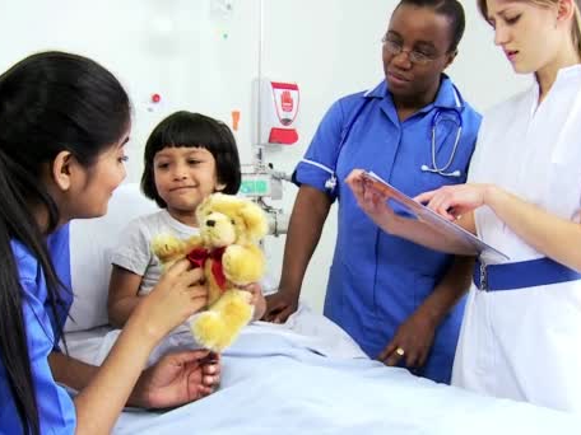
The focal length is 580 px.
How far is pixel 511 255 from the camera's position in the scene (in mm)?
1132

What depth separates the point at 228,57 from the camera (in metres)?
2.55

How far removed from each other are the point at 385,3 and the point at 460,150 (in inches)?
68.4

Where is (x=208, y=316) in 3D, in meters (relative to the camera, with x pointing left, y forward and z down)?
(0.14, 1.00, 0.17)

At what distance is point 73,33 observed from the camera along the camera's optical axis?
2.05m

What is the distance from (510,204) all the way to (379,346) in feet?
2.02

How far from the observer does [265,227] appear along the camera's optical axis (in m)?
1.09

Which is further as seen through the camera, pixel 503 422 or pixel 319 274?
pixel 319 274

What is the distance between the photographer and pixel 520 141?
1181 millimetres

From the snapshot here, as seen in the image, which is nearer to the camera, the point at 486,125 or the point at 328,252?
the point at 486,125

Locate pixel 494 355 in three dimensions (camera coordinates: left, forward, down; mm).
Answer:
(-406, 1151, 274)

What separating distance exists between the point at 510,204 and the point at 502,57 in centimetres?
187

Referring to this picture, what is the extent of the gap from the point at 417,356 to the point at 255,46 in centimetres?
174

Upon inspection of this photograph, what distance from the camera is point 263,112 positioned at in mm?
2512

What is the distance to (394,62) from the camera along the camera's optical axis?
56.5 inches

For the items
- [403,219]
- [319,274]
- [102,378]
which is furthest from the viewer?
[319,274]

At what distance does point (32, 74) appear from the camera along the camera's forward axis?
2.67 feet

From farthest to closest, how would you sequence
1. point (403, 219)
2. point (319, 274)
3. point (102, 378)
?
point (319, 274)
point (403, 219)
point (102, 378)

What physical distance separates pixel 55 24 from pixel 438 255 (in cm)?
150

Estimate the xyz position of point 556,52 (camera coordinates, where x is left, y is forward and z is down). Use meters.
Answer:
(-0.51, 1.11, -0.32)

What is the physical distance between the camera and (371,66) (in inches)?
117

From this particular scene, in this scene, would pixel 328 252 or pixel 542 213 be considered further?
pixel 328 252

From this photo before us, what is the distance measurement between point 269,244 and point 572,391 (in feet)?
6.03
